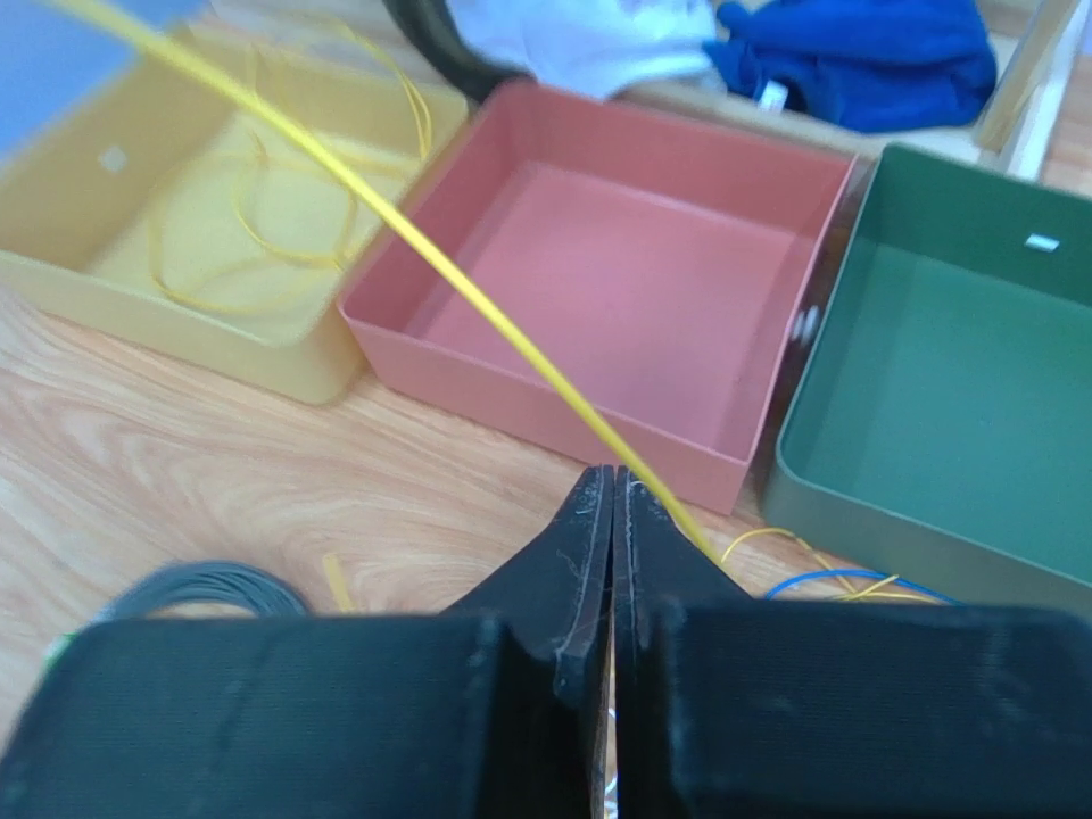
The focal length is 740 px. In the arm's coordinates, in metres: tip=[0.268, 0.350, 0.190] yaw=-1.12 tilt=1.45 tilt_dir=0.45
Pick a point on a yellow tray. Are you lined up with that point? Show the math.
Yellow tray: at (52, 223)
Going straight down, the gripper lands at: (622, 683)
Offset right in the picture ≈ -0.307 m
Offset up in the picture ≈ 0.232 m
Picture right, in the arm's axes = (cos(yaw), sin(yaw)) = (cos(-1.12), sin(-1.12)) = (0.436, -0.900)
Picture up, in the arm's axes = (-sin(yaw), cos(yaw)) = (0.900, 0.436)
Move = offset right × picture right + offset up × picture up = -0.307 × (0.436, -0.900) + 0.232 × (0.900, 0.436) = (0.075, 0.377) m
New position = tip + move = (0.268, 0.350) + (0.075, 0.377) = (0.343, 0.727) m
Distance to move = √(0.075² + 0.377²) = 0.384 m
Lined up (within 0.02 m)? 0.384 ≥ 0.02, so no
